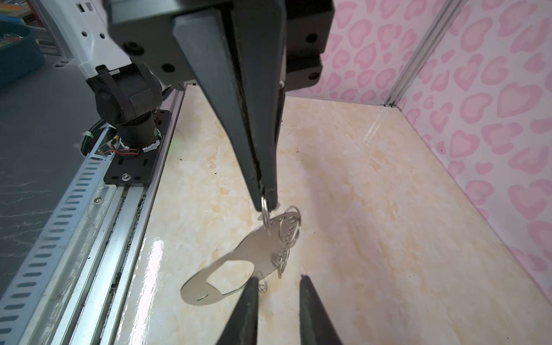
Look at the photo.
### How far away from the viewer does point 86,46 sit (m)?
Point 86,46 sits about 0.263 metres away.

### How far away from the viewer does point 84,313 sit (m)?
Point 84,313 sits about 0.248 metres away.

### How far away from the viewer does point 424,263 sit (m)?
Point 424,263 sits about 0.365 metres away.

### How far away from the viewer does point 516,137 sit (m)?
Point 516,137 sits about 0.437 metres away.

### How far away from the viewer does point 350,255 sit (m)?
Point 350,255 sits about 0.351 metres away.

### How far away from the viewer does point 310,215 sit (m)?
Point 310,215 sits about 0.383 metres away.

